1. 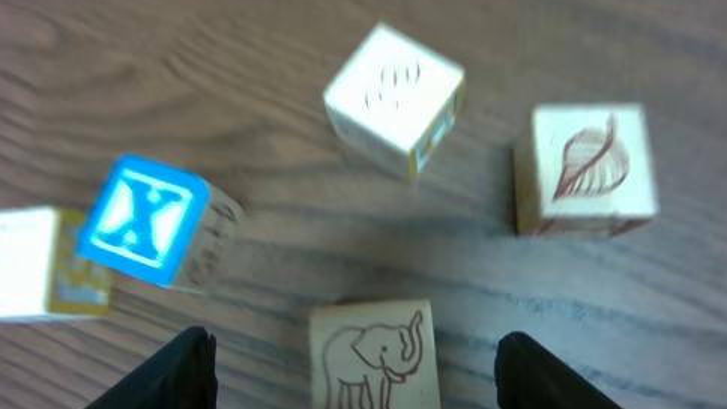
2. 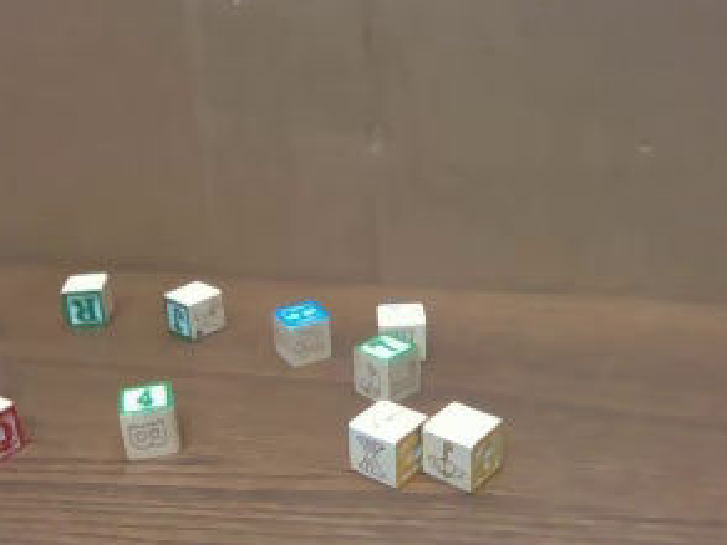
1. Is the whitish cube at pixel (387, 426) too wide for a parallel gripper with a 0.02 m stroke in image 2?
Yes
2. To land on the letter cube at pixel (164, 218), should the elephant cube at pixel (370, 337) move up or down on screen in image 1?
up
